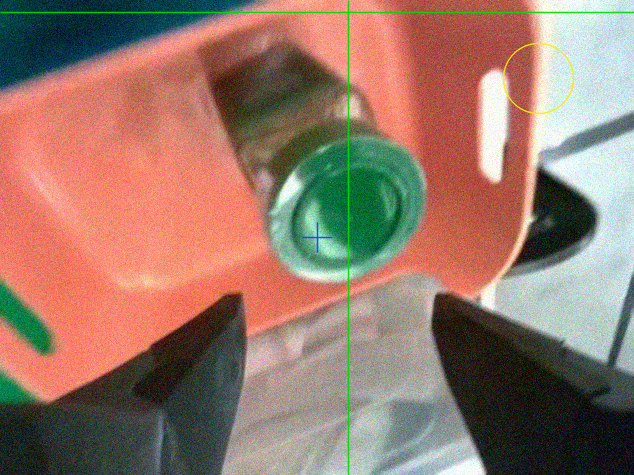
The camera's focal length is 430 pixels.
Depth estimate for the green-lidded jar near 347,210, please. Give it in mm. 109mm
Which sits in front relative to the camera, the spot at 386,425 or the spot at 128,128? the spot at 386,425
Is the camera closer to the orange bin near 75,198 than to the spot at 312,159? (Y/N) N
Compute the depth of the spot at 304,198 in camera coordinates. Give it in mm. 103mm
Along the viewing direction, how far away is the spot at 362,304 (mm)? 207mm
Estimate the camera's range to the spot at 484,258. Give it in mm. 195mm
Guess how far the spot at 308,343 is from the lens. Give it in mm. 198mm
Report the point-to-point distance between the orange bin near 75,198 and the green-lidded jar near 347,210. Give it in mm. 146mm
